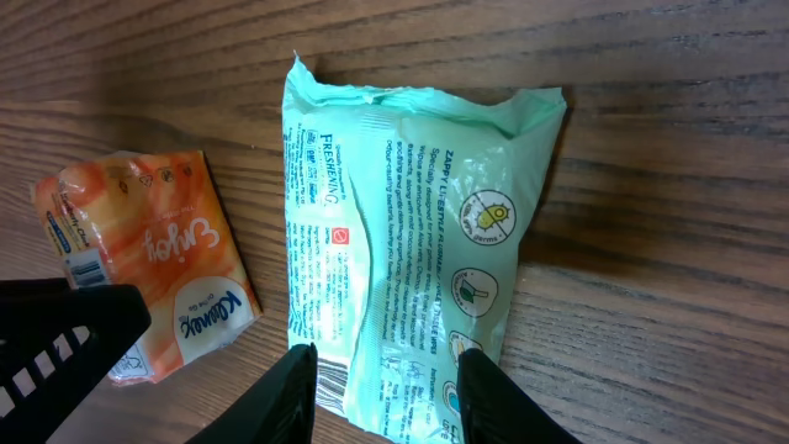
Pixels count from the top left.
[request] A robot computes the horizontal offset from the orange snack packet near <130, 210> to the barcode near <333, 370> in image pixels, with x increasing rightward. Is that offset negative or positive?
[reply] Positive
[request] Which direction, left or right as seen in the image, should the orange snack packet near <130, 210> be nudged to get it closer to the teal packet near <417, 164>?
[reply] Right
